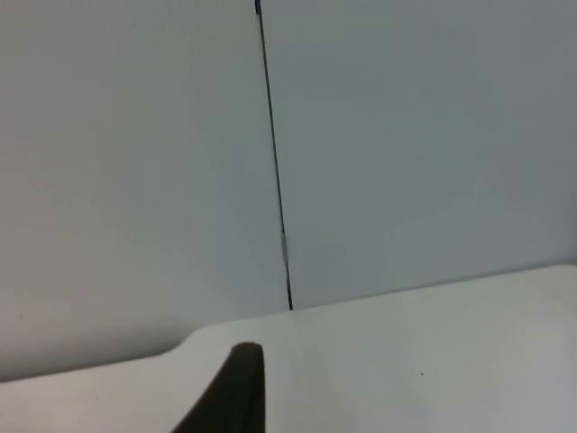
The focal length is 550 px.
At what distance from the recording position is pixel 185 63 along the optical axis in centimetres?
40.5

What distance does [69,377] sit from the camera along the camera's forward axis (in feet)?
2.094

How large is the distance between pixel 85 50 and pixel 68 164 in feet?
0.357

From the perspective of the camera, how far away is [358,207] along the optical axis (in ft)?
1.816

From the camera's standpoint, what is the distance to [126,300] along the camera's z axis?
60.8 cm

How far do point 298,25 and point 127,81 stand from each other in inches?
5.20

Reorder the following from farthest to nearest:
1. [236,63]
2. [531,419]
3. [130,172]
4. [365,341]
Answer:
[365,341], [531,419], [130,172], [236,63]

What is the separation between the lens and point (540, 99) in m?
0.486

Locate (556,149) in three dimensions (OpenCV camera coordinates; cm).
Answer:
(26.0, -8.0, 53.7)

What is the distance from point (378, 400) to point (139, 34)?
427 mm

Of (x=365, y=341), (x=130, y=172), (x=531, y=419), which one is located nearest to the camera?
(x=130, y=172)

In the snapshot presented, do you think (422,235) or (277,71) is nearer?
(277,71)

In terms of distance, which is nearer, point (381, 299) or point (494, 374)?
point (494, 374)

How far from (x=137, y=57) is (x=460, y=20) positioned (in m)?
0.239

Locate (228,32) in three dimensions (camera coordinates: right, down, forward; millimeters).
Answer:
(-42, -142, 392)

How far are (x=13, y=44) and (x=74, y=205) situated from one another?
0.156 m

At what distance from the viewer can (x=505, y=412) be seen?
1.872 ft

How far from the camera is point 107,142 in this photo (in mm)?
447

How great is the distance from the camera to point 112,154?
0.457 meters

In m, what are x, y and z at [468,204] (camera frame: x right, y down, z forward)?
(0.189, -0.029, 0.578)

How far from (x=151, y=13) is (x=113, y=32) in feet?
0.097

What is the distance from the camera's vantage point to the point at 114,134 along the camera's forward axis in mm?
443
